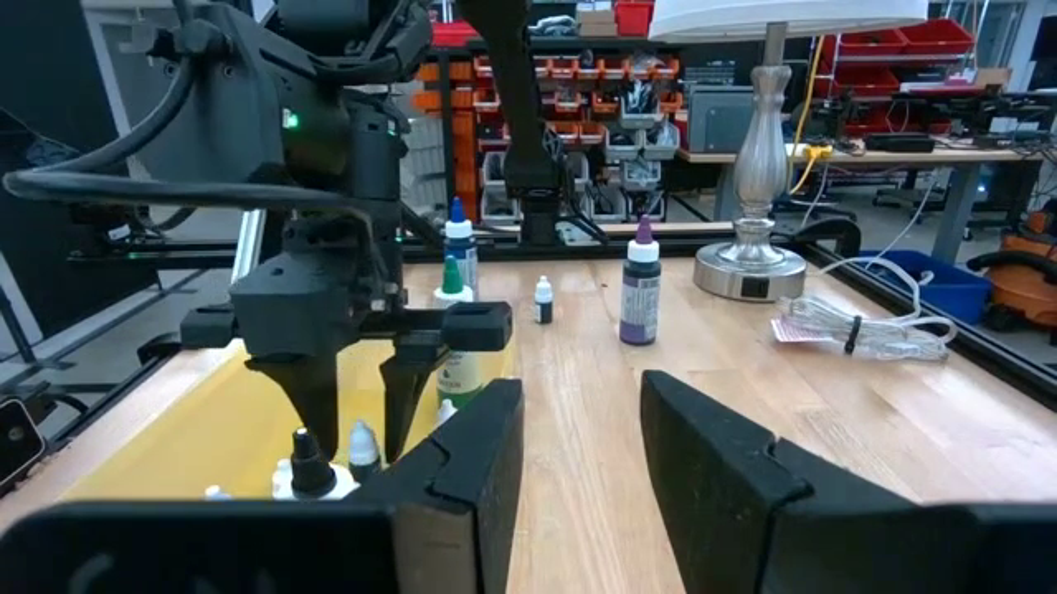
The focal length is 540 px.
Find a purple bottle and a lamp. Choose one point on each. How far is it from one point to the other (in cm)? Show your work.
Purple bottle: pixel (639, 287), depth ≈ 45.8 cm
Lamp: pixel (750, 271), depth ≈ 59.1 cm
Gap in the image plane ≈ 15.2 cm
Depth gap = 59.1 - 45.8 = 13.3 cm
Total distance = √(gap in the image plane² + depth gap²) = √(15.2² + 13.3²) = 20.2 cm
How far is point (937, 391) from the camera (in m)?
0.421
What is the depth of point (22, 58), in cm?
210.5
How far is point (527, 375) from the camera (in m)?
0.454
